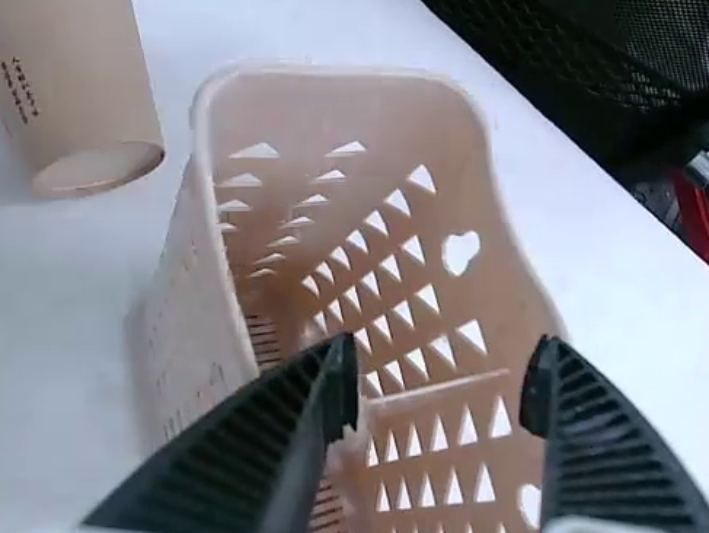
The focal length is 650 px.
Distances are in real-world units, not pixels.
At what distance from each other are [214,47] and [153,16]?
3.6 cm

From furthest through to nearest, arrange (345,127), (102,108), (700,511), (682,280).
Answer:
(682,280) > (102,108) > (345,127) > (700,511)

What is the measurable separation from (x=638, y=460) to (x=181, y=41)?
1.134ft

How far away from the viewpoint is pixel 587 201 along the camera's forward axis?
383mm

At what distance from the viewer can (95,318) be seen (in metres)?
0.291

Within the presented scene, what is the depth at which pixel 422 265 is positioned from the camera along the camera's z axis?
0.731 feet

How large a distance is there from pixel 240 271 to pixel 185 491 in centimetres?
17.7

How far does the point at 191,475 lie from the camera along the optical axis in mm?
95

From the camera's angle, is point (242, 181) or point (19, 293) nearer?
point (242, 181)

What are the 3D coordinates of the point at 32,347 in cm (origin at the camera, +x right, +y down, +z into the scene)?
(-13.2, 3.3, 28.0)

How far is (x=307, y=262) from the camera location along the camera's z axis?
0.272m

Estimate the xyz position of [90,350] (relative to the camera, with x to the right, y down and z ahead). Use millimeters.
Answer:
(-111, 35, 287)

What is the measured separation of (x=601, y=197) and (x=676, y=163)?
0.234 meters

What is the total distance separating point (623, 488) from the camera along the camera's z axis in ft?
0.289

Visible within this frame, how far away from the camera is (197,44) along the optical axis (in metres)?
0.374

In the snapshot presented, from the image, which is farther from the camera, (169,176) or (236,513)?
(169,176)

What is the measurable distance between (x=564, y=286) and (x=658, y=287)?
0.067 m

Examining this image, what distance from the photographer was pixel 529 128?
1.274 feet

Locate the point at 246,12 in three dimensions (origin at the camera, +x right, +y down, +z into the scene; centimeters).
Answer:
(-6.4, -15.3, 39.5)

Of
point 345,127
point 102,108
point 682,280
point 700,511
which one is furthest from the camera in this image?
point 682,280

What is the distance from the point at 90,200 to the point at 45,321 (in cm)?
5.9

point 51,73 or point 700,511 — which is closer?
point 700,511

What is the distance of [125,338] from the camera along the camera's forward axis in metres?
0.295
